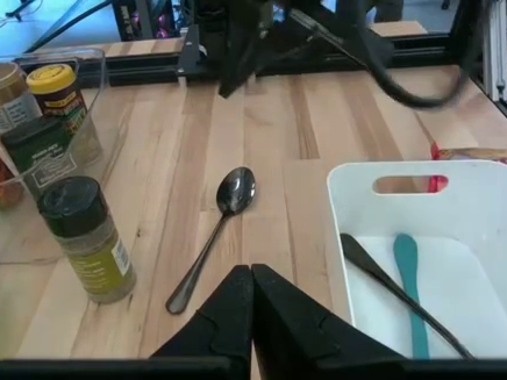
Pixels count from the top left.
<question>Which word, right or left, makes 'the yellow lid is not to the ___ of the gripper' true from the camera's view?</question>
<answer>Right</answer>
<question>To remove the yellow lid from the shot by discarding one half, left or right, which half goes?</question>
<answer>Left</answer>
<question>Which way should a virtual pan shift the view, left or right, so that the jar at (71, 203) drifts toward the centre?</question>
<answer>Left</answer>
<question>Imagine walking toward the camera from a point far beyond both objects along its line of sight. Which would you reach second, the jar or the yellow lid?</question>
<answer>The jar</answer>
